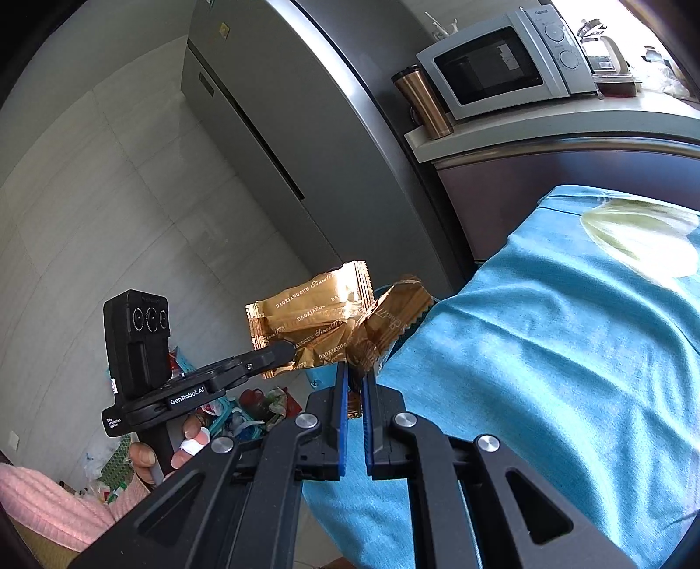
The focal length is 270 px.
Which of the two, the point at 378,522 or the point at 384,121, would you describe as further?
the point at 384,121

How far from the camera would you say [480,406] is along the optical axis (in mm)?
154

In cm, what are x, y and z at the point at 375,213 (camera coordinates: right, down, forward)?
(7.0, -26.3, 75.6)

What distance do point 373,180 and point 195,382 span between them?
0.651m

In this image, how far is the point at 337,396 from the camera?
3.65 inches

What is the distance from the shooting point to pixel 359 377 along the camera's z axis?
0.370 feet

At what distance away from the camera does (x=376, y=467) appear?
0.062 m

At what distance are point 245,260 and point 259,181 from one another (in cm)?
42.3

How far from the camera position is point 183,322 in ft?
3.854

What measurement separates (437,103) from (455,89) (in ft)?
0.455

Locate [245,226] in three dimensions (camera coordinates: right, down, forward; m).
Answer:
(-0.561, -0.404, 1.297)

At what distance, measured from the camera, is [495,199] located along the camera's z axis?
541 mm

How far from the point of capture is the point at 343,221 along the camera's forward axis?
2.970 feet

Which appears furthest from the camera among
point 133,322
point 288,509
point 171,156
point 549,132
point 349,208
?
point 171,156

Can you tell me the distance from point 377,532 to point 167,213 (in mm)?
1445

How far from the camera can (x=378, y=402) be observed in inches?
3.48

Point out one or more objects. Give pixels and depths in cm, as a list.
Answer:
- gold snack wrapper [306, 317]: 19.2 cm

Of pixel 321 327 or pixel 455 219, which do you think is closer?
pixel 321 327
